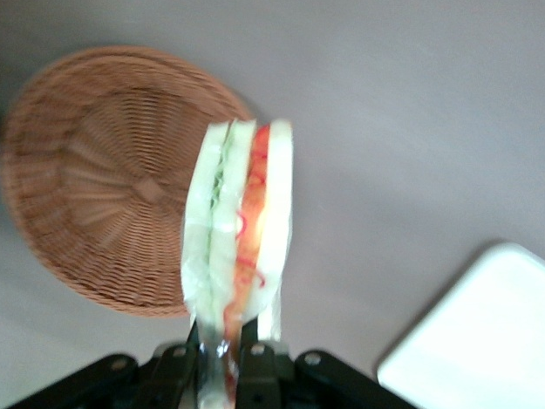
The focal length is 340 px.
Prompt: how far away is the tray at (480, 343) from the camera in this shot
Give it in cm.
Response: 45.0 cm

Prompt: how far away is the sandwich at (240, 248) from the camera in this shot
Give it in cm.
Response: 13.2 cm

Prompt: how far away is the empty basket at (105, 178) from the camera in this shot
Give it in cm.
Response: 39.0 cm

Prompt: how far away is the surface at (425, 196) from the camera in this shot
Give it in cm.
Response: 39.4 cm

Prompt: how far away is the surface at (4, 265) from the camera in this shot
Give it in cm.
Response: 44.0 cm

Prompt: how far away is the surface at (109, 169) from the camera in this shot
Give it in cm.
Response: 38.7 cm

